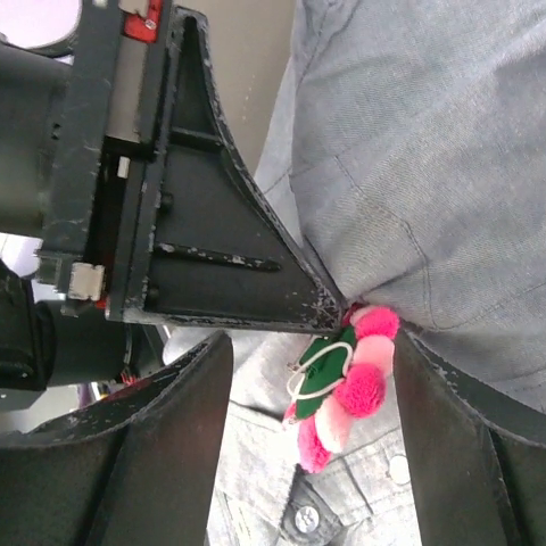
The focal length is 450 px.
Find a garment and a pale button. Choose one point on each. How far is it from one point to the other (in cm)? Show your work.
Garment: pixel (474, 159), depth ≈ 18.0 cm
Pale button: pixel (398, 463), depth ≈ 19.5 cm
Gap in the image plane ≈ 13.2 cm
Depth gap = 19.5 - 18.0 = 1.5 cm
Straight-line distance = √(gap in the image plane² + depth gap²) = √(13.2² + 1.5²) = 13.3 cm
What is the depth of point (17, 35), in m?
0.42
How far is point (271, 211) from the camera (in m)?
0.16
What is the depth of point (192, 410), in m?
0.10
